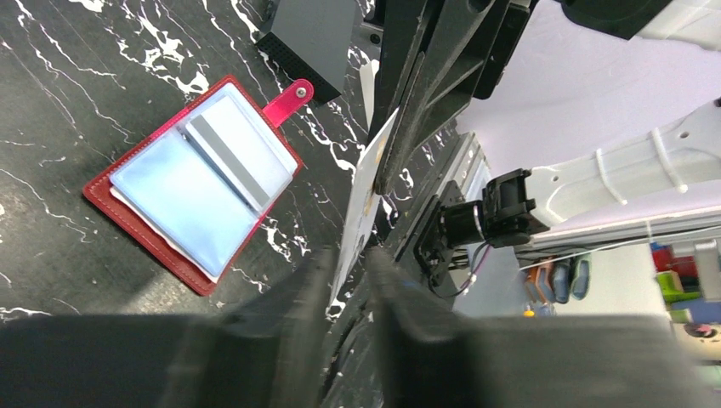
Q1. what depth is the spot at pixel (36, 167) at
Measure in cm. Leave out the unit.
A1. 20.3

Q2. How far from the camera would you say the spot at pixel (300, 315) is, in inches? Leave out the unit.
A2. 3.3

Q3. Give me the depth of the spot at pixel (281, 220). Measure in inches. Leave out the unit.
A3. 13.0

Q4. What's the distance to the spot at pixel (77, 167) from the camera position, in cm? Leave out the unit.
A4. 21.9

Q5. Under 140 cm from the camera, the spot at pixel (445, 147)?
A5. yes

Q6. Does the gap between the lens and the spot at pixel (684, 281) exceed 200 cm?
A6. yes

